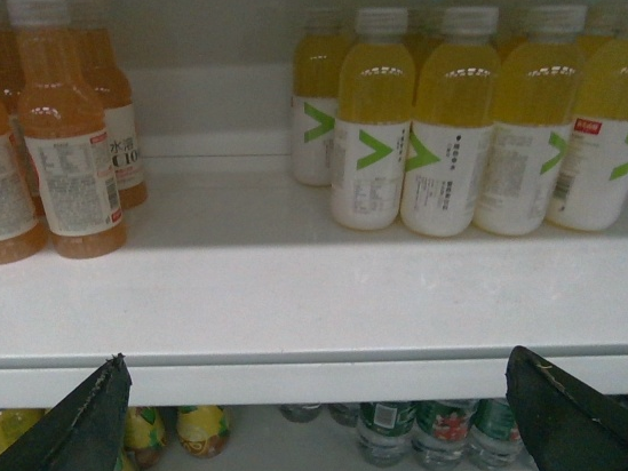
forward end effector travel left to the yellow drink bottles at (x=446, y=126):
302 millimeters.
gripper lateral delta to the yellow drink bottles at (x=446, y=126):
132 millimeters to the right.
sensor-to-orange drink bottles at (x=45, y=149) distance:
345 millimeters.
